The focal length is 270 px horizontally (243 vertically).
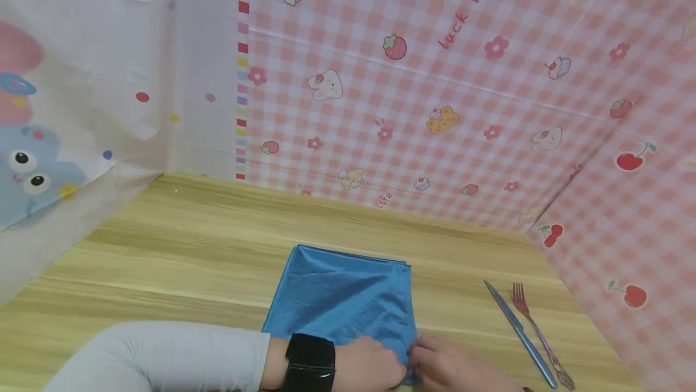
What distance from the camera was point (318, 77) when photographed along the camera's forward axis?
0.538 m

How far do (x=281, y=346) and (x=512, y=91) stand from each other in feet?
2.056

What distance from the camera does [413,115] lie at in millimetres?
581

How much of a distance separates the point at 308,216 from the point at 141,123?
1.266 feet

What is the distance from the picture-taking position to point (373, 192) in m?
0.720

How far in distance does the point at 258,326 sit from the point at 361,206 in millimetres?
408

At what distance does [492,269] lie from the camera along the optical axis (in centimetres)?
63.7

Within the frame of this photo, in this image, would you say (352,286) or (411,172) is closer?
(352,286)

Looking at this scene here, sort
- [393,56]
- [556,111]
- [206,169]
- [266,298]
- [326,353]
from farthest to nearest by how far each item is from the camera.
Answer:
[206,169] > [556,111] > [393,56] > [266,298] > [326,353]

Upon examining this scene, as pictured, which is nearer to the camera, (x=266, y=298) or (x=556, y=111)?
(x=266, y=298)

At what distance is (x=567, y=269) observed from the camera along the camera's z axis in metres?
0.652

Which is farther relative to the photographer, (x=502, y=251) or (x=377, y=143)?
(x=502, y=251)

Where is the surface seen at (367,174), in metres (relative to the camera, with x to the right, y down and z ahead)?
(0.043, -0.062, 0.683)

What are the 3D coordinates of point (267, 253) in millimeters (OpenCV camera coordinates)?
(-163, 124, 534)

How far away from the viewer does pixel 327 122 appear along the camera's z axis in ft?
1.966

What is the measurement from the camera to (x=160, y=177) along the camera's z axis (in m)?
0.653

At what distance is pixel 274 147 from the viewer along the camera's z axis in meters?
0.641

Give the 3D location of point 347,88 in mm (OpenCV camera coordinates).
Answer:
(-6, -242, 550)

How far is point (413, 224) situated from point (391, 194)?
104 millimetres

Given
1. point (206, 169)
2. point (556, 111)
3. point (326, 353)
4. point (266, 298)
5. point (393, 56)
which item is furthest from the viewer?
point (206, 169)

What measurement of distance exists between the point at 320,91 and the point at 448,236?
49.5 cm

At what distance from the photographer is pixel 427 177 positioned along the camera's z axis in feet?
2.242

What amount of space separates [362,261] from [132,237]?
0.432 metres
